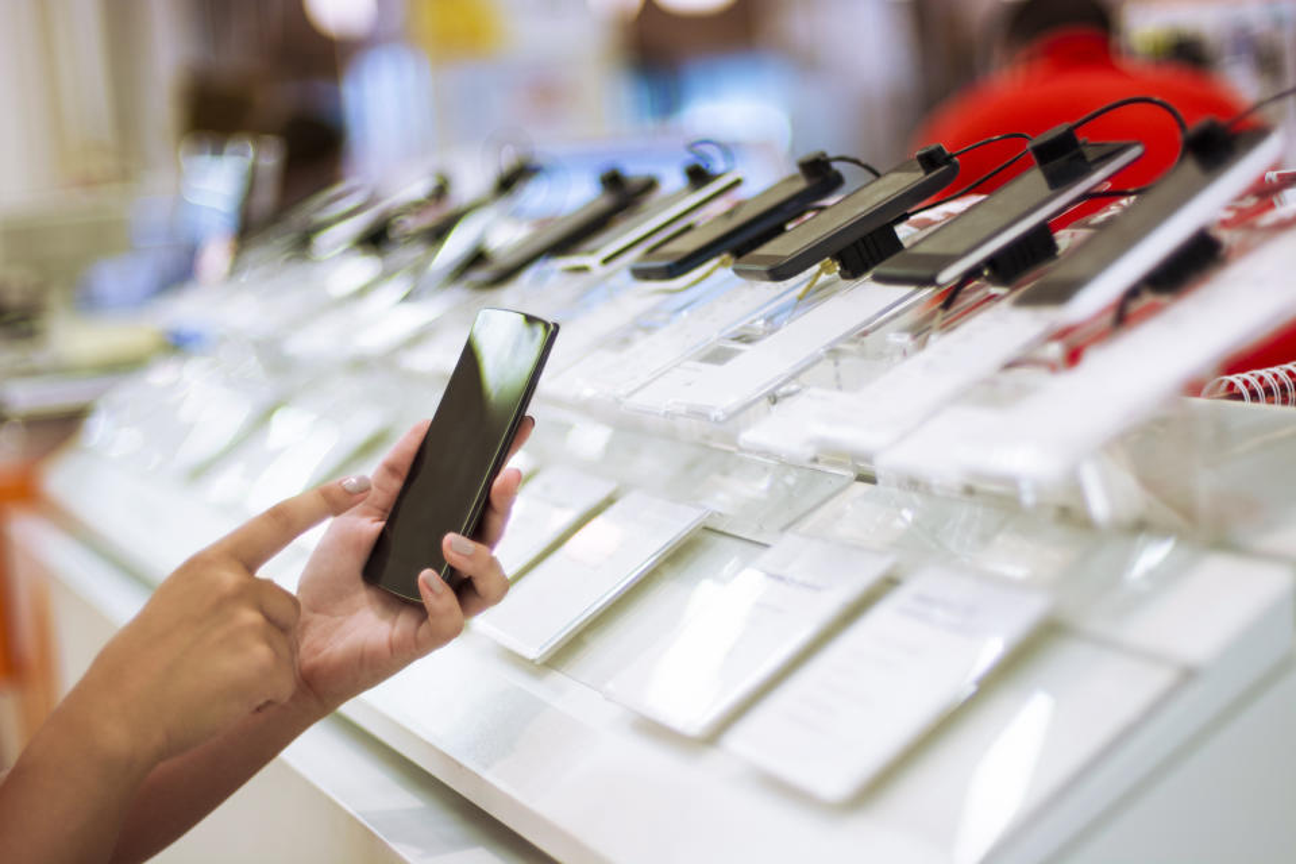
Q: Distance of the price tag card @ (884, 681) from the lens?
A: approx. 809 millimetres
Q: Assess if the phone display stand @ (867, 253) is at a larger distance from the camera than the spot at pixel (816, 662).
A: yes
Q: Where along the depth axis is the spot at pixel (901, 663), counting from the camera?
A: approx. 814 millimetres
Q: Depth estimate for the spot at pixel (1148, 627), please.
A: approx. 797 millimetres
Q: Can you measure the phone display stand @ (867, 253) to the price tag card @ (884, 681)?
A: approx. 276 millimetres
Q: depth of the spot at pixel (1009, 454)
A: approx. 775 millimetres
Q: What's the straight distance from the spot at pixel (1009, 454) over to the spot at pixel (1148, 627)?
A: approx. 102 millimetres
